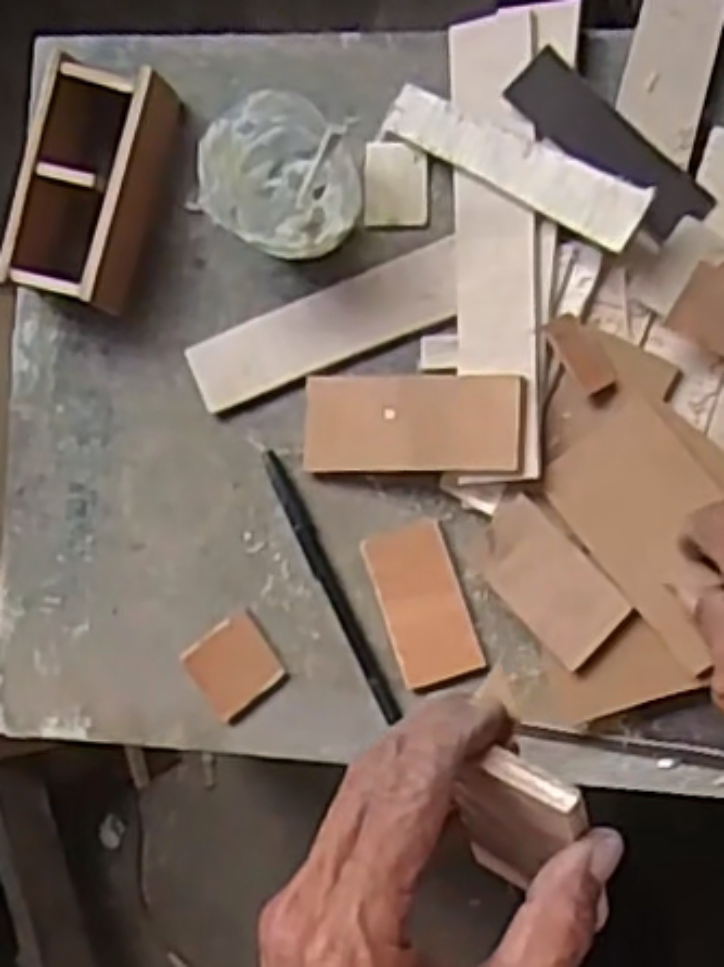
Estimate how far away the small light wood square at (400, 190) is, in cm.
58.3
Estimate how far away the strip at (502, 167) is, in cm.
55.1
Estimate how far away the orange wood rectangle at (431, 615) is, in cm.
57.1
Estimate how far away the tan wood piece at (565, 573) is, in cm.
54.2
